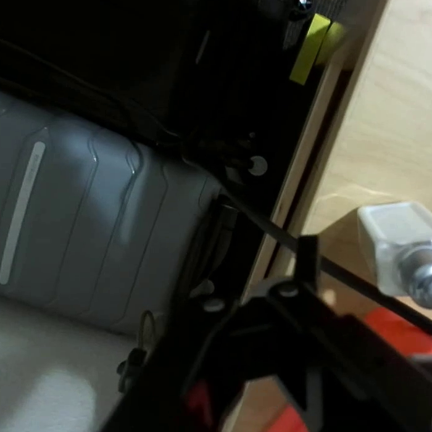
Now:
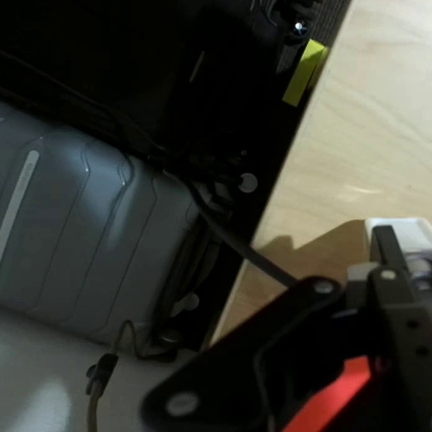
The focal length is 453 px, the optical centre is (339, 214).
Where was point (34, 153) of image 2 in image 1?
[40, 144]
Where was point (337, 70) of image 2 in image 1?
[386, 43]
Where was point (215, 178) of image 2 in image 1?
[226, 163]
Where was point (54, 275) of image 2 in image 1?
[69, 268]
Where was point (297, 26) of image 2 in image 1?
[302, 0]
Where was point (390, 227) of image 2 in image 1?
moved
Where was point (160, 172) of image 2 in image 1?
[170, 159]
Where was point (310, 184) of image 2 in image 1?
[360, 170]
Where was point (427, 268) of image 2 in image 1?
moved
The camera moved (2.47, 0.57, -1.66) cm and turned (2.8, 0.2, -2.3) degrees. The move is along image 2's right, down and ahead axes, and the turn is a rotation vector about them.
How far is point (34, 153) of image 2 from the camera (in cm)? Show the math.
In image 1: (40, 144)
Lens distortion: small
Without the rotation = (40, 144) rotated by (-2.8, -0.2, 2.3) degrees = (42, 154)
Parallax in x = 42 - 34 = 8 px, too small to triangulate
Depth ≈ 73.3 cm
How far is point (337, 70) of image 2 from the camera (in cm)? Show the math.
In image 1: (386, 43)
Lens distortion: small
Without the rotation = (386, 43) rotated by (-2.8, -0.2, 2.3) degrees = (390, 70)
Parallax in x = 390 - 337 = 53 px
Pixels from centre = 390 - 339 = 51 px
Depth = (focal length · move right - pixels from centre · move ahead) / parallax = (453 · 2.47 - 51 · (-1.66)) / 53 = (1118.91 - (-84.66)) / 53 = 1203.57 / 53 = 22.7 cm
